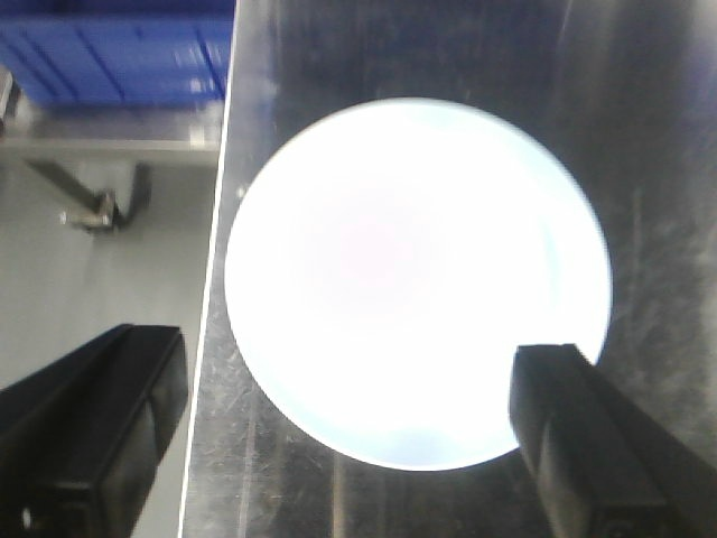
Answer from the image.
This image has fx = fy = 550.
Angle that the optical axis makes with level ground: 74 deg
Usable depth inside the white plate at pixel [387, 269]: 0.8 in
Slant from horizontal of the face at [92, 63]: 87 deg
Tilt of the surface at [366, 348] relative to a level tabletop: 0 deg
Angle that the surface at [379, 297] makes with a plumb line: 88 deg
